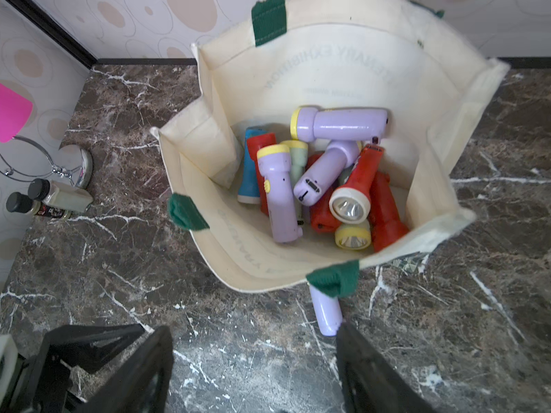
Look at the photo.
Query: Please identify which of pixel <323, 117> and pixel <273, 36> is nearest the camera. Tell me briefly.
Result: Of the two, pixel <323, 117> and pixel <273, 36>, the one nearest the camera is pixel <273, 36>.
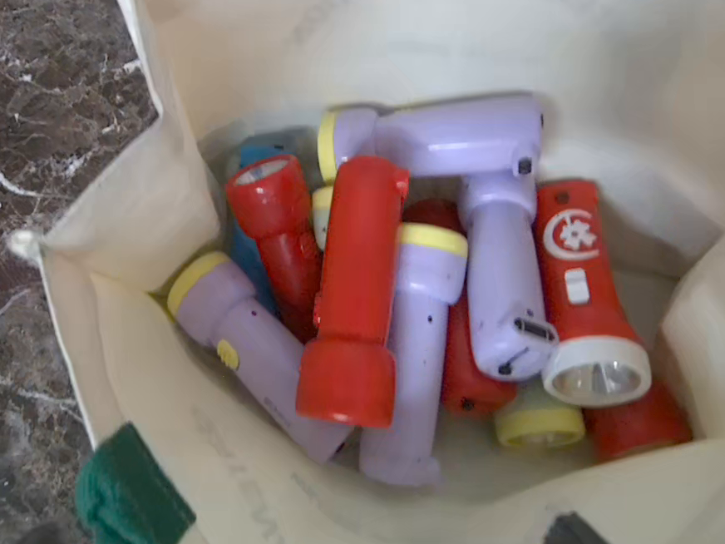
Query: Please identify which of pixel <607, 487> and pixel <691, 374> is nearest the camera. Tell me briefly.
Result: Of the two, pixel <607, 487> and pixel <691, 374>, the one nearest the camera is pixel <607, 487>.
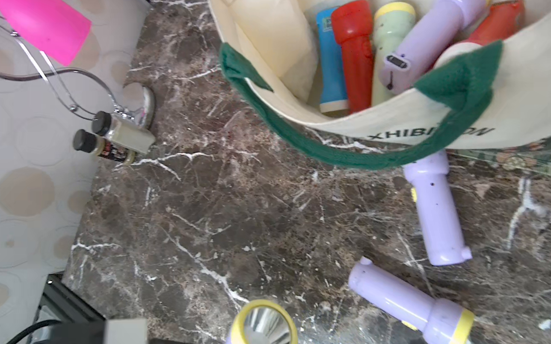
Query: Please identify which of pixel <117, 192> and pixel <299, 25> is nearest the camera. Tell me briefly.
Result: Of the two, pixel <117, 192> and pixel <299, 25>, the one nearest the camera is pixel <299, 25>.
